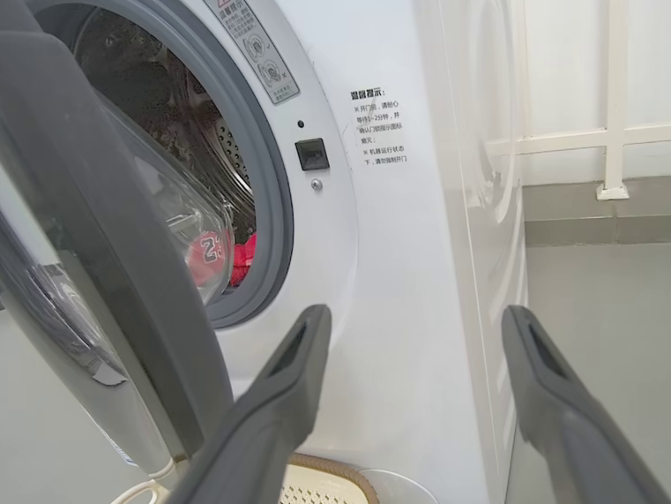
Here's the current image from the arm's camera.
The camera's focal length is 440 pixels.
The 3D distance between the spot at (667, 56) and the white post at pixel (615, 63) comes to 14.3 centimetres.
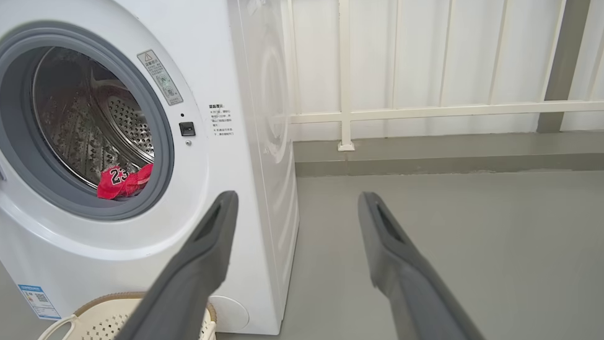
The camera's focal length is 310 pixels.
The 3D distance between the machine at pixel (103, 259) and the white railing at pixel (442, 109) comes to 138.2 centimetres.
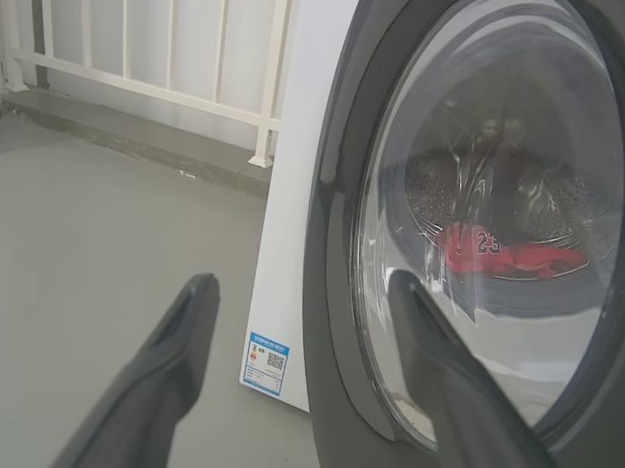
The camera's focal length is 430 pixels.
The 3D distance between the blue sticker at pixel (266, 363) and the spot at (119, 144) comes to 117.5 centimetres.
